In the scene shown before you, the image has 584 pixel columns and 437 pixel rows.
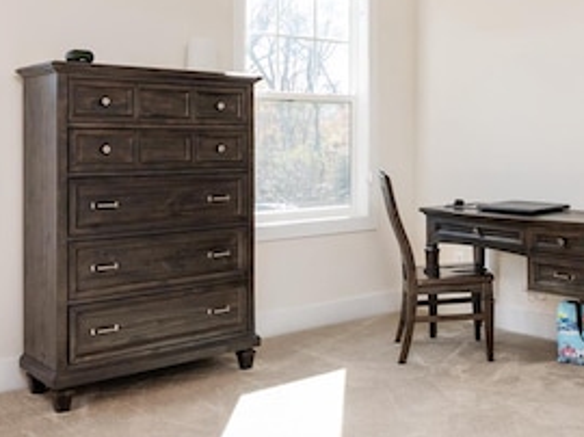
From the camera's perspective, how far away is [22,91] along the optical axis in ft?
13.0

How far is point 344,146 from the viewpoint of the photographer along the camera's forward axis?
5.20 m

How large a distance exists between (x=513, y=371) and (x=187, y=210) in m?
1.79

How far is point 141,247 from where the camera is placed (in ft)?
12.5

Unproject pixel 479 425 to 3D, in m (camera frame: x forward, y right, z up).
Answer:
(3.22, 0.76, -0.83)

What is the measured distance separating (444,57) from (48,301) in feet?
9.44

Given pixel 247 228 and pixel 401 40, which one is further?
pixel 401 40

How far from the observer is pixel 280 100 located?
4.87 metres

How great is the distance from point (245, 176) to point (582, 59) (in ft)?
6.54

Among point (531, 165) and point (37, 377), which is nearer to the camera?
point (37, 377)

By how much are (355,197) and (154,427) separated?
7.44ft

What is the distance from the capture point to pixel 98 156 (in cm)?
366

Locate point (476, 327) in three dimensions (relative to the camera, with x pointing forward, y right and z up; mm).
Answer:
(4547, 1071, -627)

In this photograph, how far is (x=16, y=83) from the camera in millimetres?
3942

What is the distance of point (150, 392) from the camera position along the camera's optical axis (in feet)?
12.7

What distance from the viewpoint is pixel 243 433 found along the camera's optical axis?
3276mm

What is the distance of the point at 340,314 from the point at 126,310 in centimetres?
167

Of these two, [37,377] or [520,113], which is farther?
[520,113]

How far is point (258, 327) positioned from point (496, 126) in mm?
1883

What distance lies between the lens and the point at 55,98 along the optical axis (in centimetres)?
358

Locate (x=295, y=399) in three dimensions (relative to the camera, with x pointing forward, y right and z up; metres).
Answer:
(3.66, 0.03, -0.80)
